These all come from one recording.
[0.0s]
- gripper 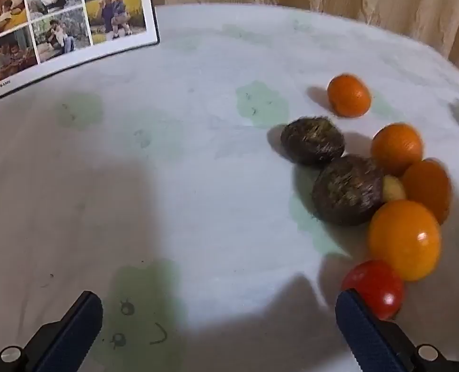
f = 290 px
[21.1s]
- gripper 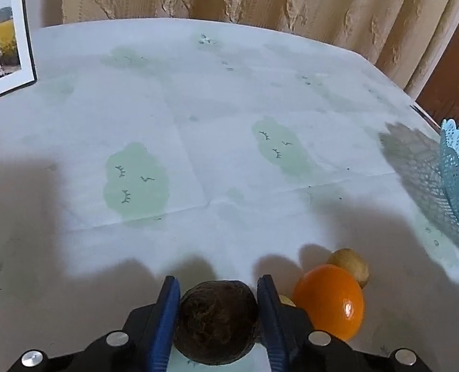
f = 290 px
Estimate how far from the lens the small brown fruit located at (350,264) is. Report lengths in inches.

Roughly 5.8 inches.

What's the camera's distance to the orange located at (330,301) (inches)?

Approximately 4.8 inches.

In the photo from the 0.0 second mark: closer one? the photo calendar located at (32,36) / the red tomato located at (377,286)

Closer: the red tomato

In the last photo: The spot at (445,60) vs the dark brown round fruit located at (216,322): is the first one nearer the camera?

No

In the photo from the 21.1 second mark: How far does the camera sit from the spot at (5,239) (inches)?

That's 5.1 inches.

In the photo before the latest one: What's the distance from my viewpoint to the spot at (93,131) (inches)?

Roughly 7.7 inches from the viewpoint.

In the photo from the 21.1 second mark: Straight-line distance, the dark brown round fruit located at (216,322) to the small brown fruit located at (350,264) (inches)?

Close to 3.4 inches.

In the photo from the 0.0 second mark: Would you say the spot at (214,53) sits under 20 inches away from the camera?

Yes

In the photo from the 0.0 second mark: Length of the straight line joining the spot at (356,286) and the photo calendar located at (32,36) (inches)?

Looks like 14.4 inches.

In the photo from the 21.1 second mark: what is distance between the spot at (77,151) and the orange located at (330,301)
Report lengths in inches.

My estimate is 7.3 inches.

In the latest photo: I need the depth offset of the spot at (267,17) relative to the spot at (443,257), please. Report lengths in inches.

About 16.3 inches further away.

